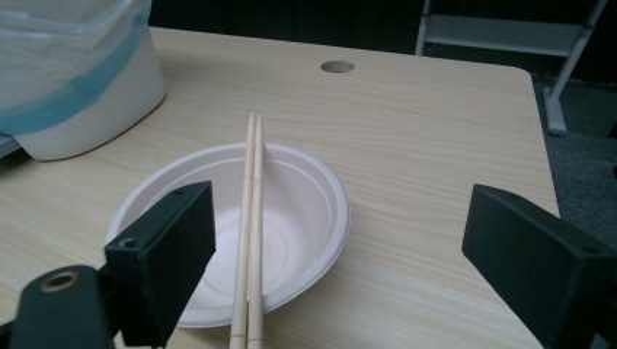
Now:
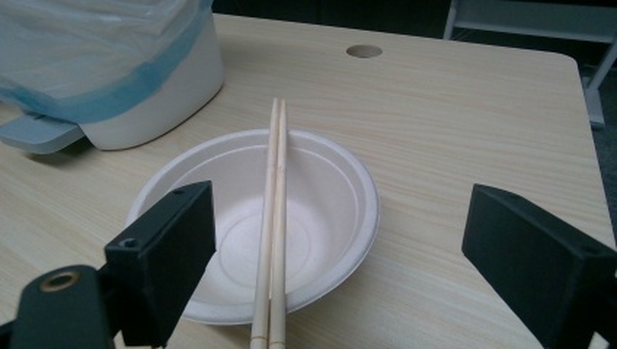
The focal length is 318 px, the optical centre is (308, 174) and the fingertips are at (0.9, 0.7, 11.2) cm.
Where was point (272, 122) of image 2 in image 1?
[249, 136]
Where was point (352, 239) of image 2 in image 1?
[325, 243]
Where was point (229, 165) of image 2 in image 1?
[207, 178]
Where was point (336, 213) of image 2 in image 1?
[311, 220]
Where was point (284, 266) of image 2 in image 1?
[261, 270]
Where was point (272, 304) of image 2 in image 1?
[250, 305]
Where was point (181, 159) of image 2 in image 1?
[160, 173]
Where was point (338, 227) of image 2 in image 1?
[312, 233]
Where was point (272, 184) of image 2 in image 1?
[248, 194]
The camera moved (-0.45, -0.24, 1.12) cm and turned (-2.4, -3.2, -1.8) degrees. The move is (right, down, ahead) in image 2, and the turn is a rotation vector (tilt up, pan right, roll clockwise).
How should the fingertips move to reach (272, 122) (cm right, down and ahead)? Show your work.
In image 1: (249, 136)
Lens distortion: small
Without the rotation = (249, 136) rotated by (2.4, 3.2, 1.8) degrees = (268, 121)
Disparity in x = 268 - 272 = -4 px, too small to triangulate
Estimated depth ≈ 21.5 cm
Right of the camera = (x - centre x) * depth / focal length = (272 - 308) * 21.5 / 318 = -2.4 cm
Down from the camera = (y - centre y) * depth / focal length = (122 - 174) * 21.5 / 318 = -3.5 cm
From the fingertips = (right, down, depth) - fingertips = (-2.4, -3.5, 21.5) - (0.9, 0.7, 11.2) = (-3.3, -4.2, 10.3) cm
Between the fingers? no
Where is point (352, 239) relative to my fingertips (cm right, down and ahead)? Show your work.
In image 1: (325, 243)
Lens distortion: small
Without the rotation = (325, 243) rotated by (2.4, 3.2, 1.8) degrees = (341, 230)
Disparity in x = 341 - 352 = -11 px
Pixels from centre = 341 - 308 = 33 px
Depth = (focal length * move right - pixels from centre * move ahead) / disparity = (318 * (-0.45) - 33 * 1.12) / (-11) = (-143.1 - 36.96) / (-11) = -180.06 / (-11) = 16.4 cm
Right of the camera = (x - centre x) * depth / focal length = (352 - 308) * 16.4 / 318 = 2.3 cm
Down from the camera = (y - centre y) * depth / focal length = (239 - 174) * 16.4 / 318 = 3.4 cm
From the fingertips = (right, down, depth) - fingertips = (2.3, 3.4, 16.4) - (0.9, 0.7, 11.2) = (1.4, 2.7, 5.2) cm
Between the fingers? no
